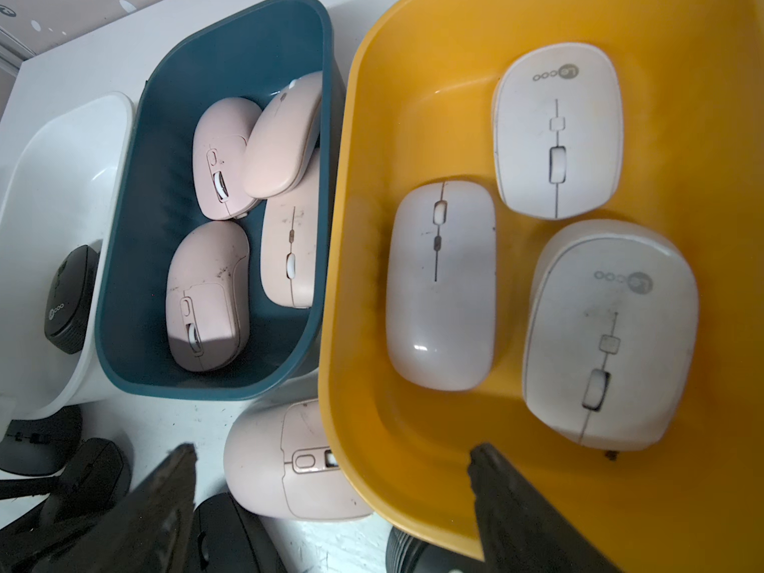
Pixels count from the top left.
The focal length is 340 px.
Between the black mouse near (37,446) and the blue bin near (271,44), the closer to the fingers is the blue bin.
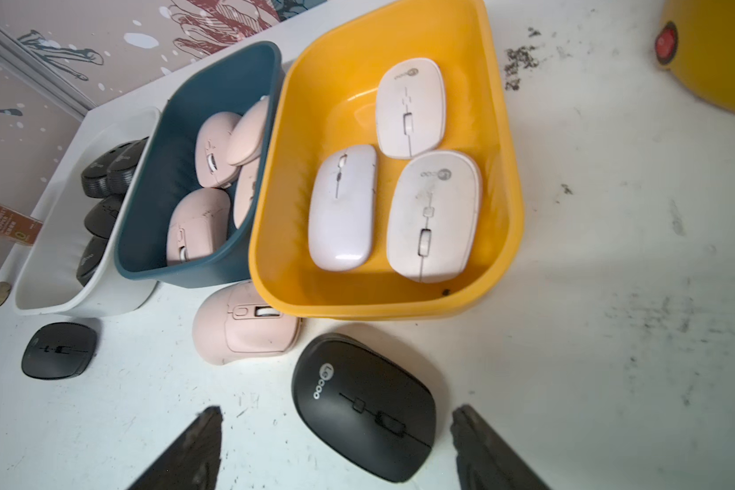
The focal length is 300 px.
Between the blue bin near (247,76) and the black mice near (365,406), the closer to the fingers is the black mice.
